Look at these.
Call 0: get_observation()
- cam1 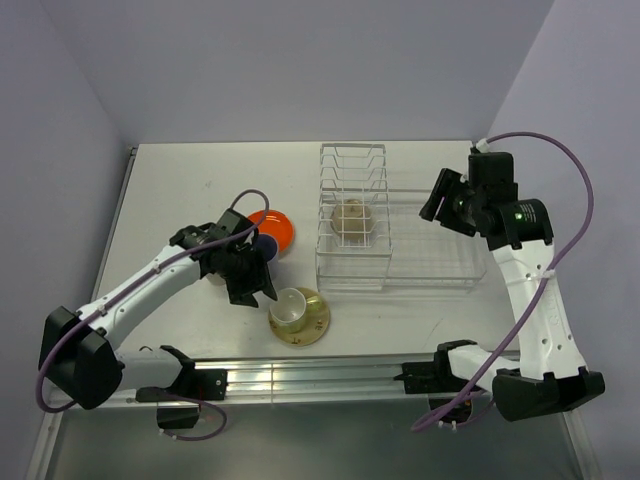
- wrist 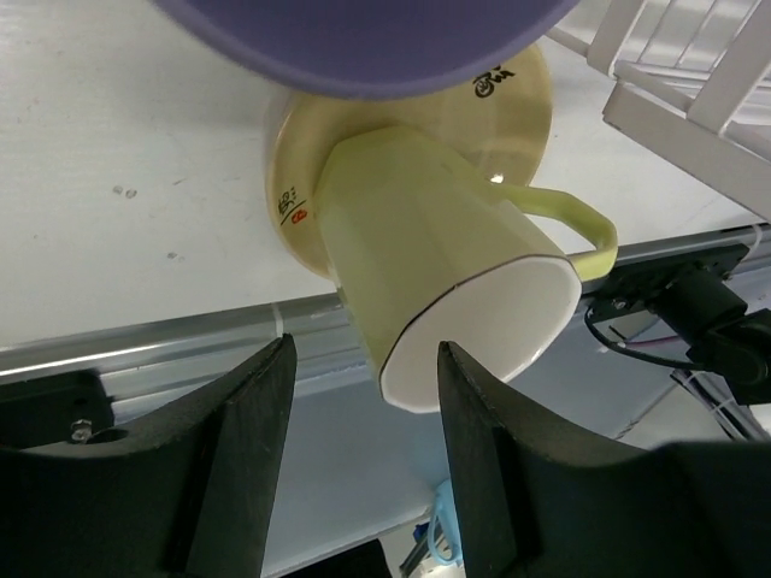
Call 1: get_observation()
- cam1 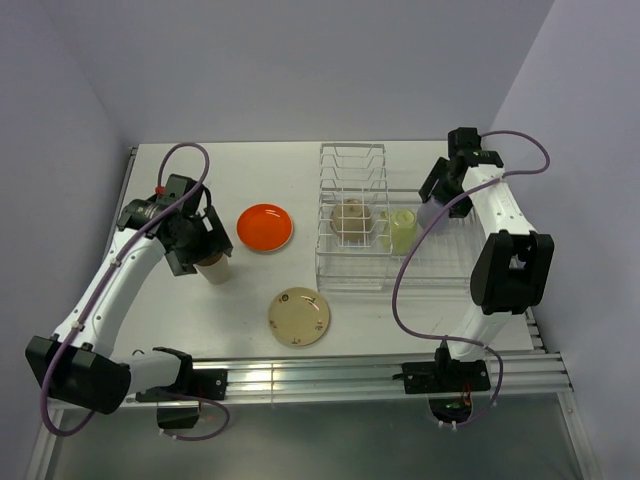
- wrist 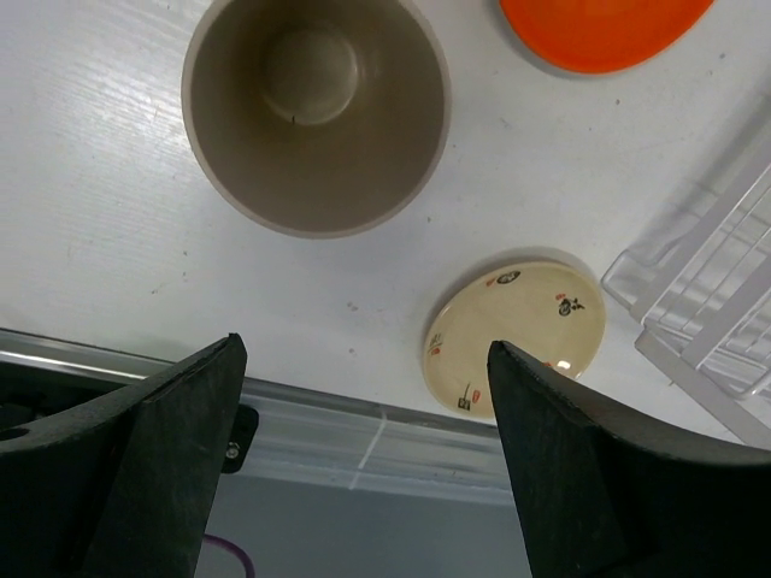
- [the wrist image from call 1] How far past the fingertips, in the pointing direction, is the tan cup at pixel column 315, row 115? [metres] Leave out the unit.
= 0.17
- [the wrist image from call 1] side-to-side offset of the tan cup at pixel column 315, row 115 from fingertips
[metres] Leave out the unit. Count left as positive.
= +0.04
